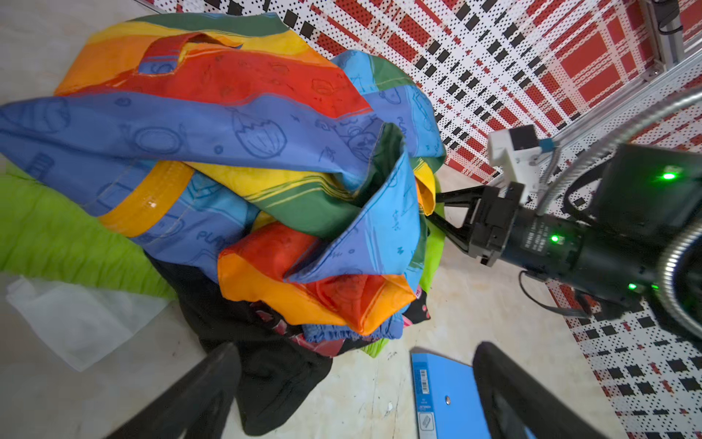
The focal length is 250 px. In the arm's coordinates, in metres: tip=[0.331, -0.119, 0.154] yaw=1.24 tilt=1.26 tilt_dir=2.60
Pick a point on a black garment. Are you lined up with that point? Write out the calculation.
Black garment: pixel (273, 364)
Where the gripper would land if lowered straight down: (255, 403)
Gap right in the picture ≈ 0.006 m
Gap up in the picture ≈ 0.022 m
Picture right, in the arm's axes = (cos(yaw), sin(yaw)) = (cos(1.24), sin(1.24)) = (0.325, 0.946)
Picture up, in the arm's axes = (-sin(yaw), cos(yaw)) = (-0.946, 0.325)
Move = gap right · picture right + gap up · picture up = 0.006 · (0.325, 0.946) + 0.022 · (-0.946, 0.325) = (-0.019, 0.013) m
Target = tip + move = (0.331, -0.119) + (-0.019, 0.013) = (0.312, -0.106) m
Distance to move = √((-0.019)² + 0.013²) = 0.023 m
Lined up (within 0.02 m)? 0.023 ≥ 0.02, so no
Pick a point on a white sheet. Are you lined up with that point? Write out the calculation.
White sheet: pixel (75, 322)
Where the gripper would land if lowered straight down: (255, 403)
Gap right in the picture ≈ -0.115 m
Gap up in the picture ≈ 0.032 m
Picture right, in the arm's axes = (cos(yaw), sin(yaw)) = (cos(1.24), sin(1.24)) = (0.325, 0.946)
Picture up, in the arm's axes = (-sin(yaw), cos(yaw)) = (-0.946, 0.325)
Move = gap right · picture right + gap up · picture up = -0.115 · (0.325, 0.946) + 0.032 · (-0.946, 0.325) = (-0.068, -0.098) m
Target = tip + move = (0.331, -0.119) + (-0.068, -0.098) = (0.263, -0.217) m
Distance to move = √((-0.068)² + (-0.098)²) = 0.119 m
Lined up (within 0.02 m)? 0.119 ≥ 0.02, so no
